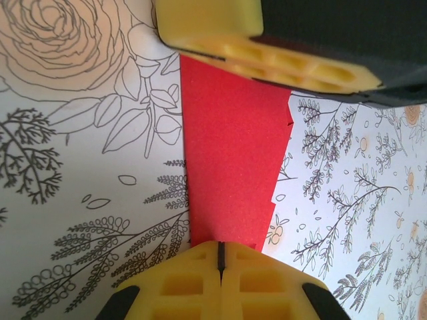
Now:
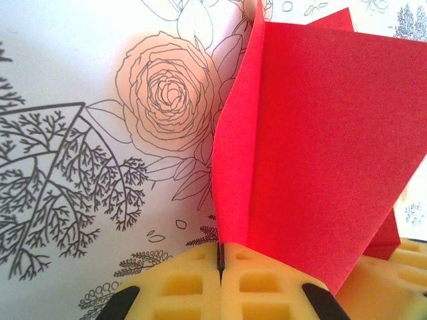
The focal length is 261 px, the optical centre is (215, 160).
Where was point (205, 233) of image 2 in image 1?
[167, 184]
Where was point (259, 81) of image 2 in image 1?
out of view
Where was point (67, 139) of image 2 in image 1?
out of view
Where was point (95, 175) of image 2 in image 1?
out of view
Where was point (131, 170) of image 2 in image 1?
[23, 126]
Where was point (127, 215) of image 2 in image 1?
[41, 183]
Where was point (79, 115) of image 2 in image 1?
out of view
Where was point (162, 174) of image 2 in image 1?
[75, 123]
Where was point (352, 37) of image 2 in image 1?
out of view
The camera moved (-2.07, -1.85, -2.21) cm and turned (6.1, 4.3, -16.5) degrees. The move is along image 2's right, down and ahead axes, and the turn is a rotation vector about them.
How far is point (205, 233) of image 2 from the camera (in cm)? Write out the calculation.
Match in image 1: (167, 184)
Lens distortion: small
With the camera's turn undone = (167, 184) rotated by (-6.1, -4.3, 16.5) degrees = (137, 195)
Disparity in x = 137 - 205 = -68 px
Pixels from centre = 137 - 215 = -78 px
Depth = (focal length * move right - pixels from centre * move ahead) / disparity = (261 * (-2.07) - (-78) * (-2.21)) / (-68) = (-540.27 - 172.38) / (-68) = -712.65 / (-68) = 10.5 cm
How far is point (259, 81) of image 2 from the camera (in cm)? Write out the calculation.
Match in image 1: out of view, so can't triangulate
Depth ~ 10.3 cm
